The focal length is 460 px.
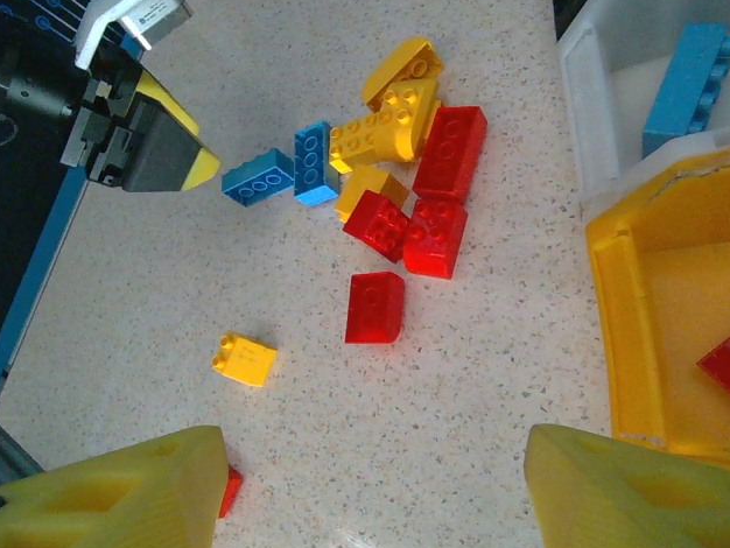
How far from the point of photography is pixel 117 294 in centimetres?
50.5

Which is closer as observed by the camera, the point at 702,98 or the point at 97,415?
the point at 702,98

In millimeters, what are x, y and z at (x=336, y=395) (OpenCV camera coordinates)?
(-20, 86, 321)

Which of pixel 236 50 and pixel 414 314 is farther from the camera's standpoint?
pixel 236 50

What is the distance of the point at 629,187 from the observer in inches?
8.04

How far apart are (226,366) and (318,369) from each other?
71 millimetres

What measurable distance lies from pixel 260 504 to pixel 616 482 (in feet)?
1.036

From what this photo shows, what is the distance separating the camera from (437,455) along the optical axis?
0.893 ft

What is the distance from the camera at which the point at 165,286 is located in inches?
18.24

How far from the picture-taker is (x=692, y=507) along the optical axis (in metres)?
0.061

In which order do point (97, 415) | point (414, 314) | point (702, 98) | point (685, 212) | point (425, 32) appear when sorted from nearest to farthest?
point (685, 212) → point (702, 98) → point (414, 314) → point (425, 32) → point (97, 415)

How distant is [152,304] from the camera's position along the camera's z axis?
46.6 centimetres

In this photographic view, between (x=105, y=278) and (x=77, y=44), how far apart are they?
309 millimetres

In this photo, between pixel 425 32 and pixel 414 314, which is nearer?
pixel 414 314

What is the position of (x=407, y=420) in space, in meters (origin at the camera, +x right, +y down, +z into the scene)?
(0.027, 0.093, 0.289)

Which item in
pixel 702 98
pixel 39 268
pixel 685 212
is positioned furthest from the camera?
pixel 39 268

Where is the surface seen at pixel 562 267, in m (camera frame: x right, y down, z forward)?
(0.116, -0.004, 0.267)

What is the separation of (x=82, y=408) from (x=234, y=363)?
251 mm

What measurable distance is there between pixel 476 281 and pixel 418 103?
0.425 feet

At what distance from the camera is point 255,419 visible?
35.2 centimetres

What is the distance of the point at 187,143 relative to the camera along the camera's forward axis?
0.306m

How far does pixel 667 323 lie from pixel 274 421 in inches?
10.39

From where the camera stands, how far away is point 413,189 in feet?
1.016
